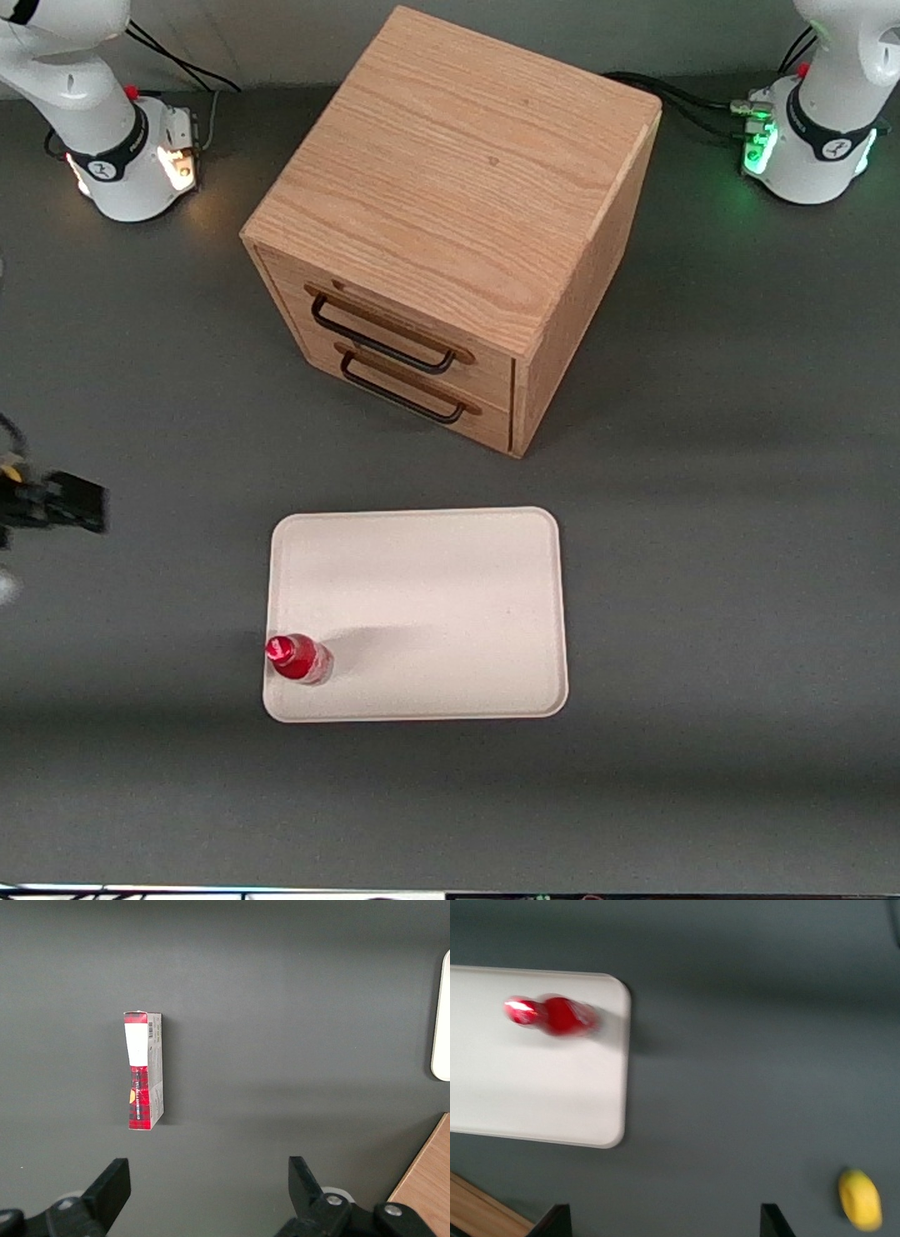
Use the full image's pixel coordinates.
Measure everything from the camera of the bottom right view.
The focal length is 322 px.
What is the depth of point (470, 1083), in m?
0.52
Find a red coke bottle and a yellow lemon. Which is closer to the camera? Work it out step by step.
Red coke bottle: at (549, 1014), depth ≈ 36.9 cm
Yellow lemon: at (860, 1198), depth ≈ 46.8 cm
Comparison: 36.9 < 46.8
Closer to the camera: red coke bottle
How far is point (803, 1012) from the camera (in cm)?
47.9
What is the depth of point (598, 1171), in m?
0.54
